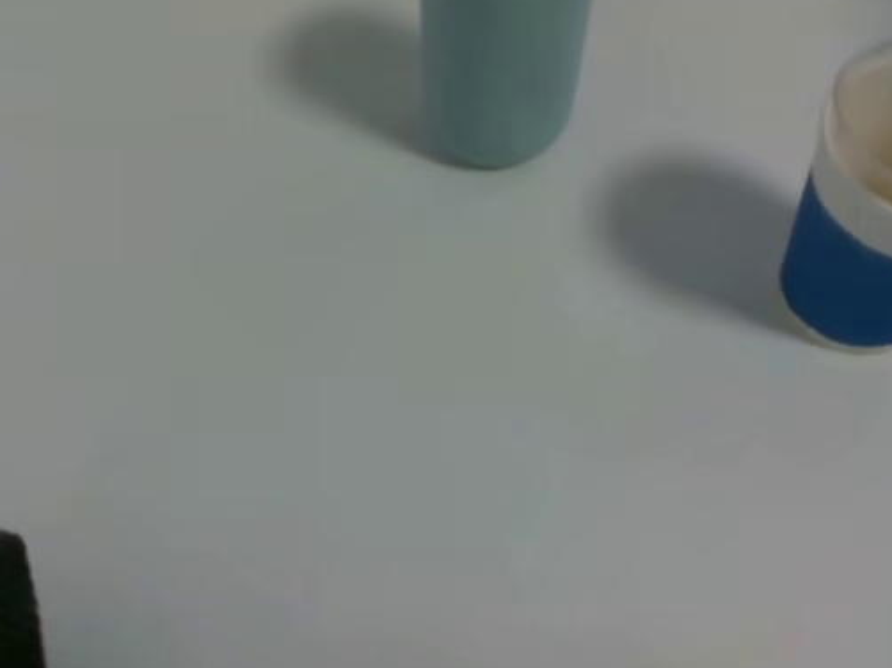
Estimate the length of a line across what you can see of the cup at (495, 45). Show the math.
Physical size ≈ 5.9 cm
Opposite edges: (423, 45), (581, 45)
Size in pixels = 581 - 423 = 158 px
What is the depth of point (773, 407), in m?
0.38
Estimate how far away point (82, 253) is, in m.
0.42
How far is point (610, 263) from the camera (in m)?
0.42
